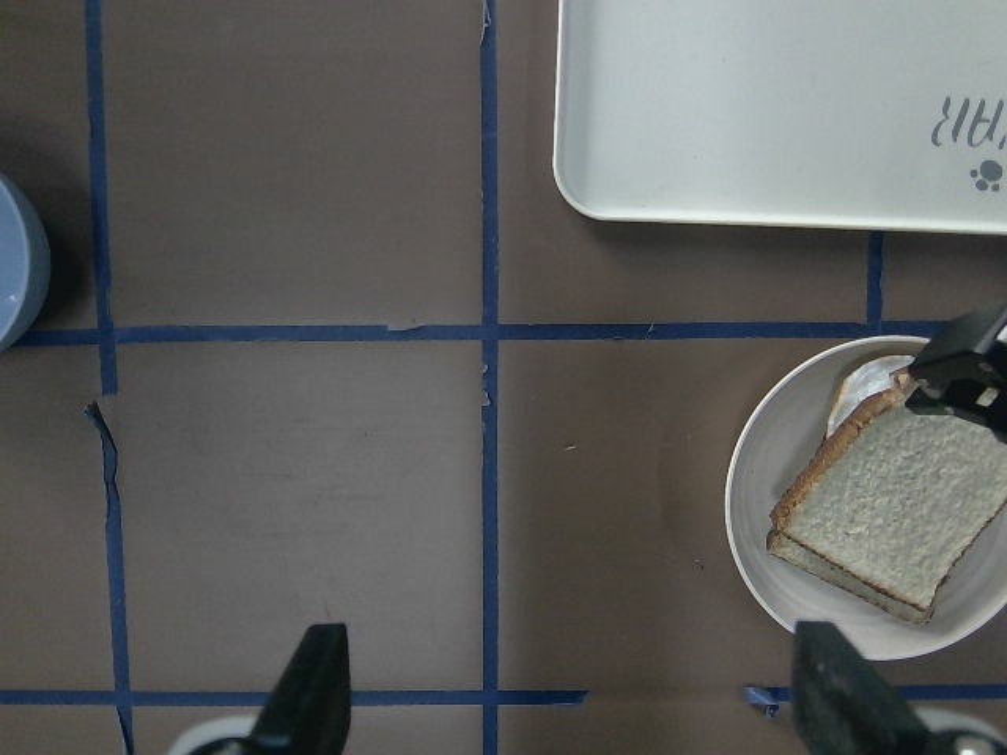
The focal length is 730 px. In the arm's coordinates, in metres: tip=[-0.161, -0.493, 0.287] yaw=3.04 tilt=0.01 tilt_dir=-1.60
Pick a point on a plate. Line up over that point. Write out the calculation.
Plate: at (756, 488)
Going straight down, the gripper lands at: (528, 425)
Offset right in the image: about 0.144 m
Offset up in the image: about -0.041 m
Image right, in the arm's axes = (cos(yaw), sin(yaw)) = (cos(3.04), sin(3.04)) = (-0.995, 0.101)
Image up, in the arm's axes = (-sin(yaw), cos(yaw)) = (-0.101, -0.995)
Move = offset right * image right + offset up * image up = 0.144 * (-0.995, 0.101) + (-0.041) * (-0.101, -0.995) = (-0.139, 0.055) m
Goal = tip + move = (-0.161, -0.493) + (-0.139, 0.055) = (-0.300, -0.438) m
Distance to move = sqrt((-0.139)^2 + 0.055^2) = 0.149 m
Lined up before moving (within 0.02 m)? 0.149 >= 0.02, so no
